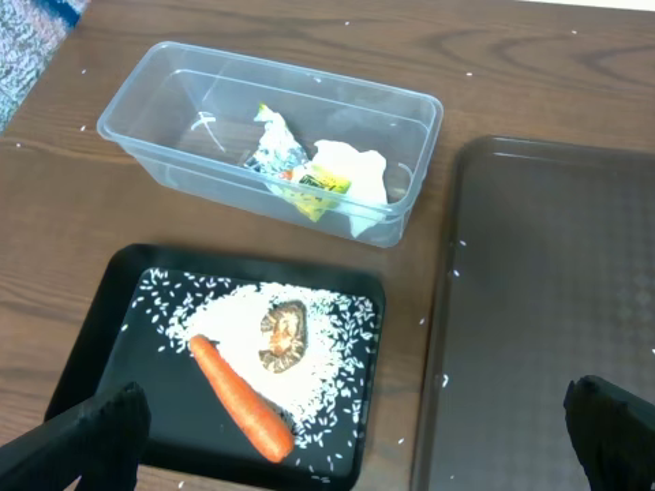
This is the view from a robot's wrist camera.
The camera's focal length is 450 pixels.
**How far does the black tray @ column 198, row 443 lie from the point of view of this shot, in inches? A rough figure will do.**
Roughly 15 in.

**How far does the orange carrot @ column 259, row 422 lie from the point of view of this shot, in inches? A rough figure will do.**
Roughly 14 in.

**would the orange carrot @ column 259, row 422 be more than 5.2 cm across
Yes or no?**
No.

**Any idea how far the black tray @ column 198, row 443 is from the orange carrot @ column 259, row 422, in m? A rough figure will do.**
Roughly 0.07 m.

